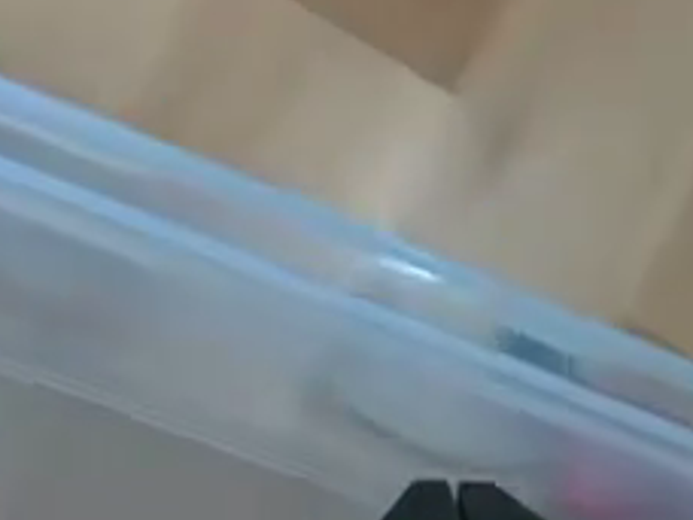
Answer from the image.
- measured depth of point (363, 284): 16.9cm
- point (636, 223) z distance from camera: 18.1cm
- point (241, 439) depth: 16.3cm
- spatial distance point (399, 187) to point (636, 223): 4.5cm
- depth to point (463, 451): 16.8cm
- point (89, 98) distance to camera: 16.7cm
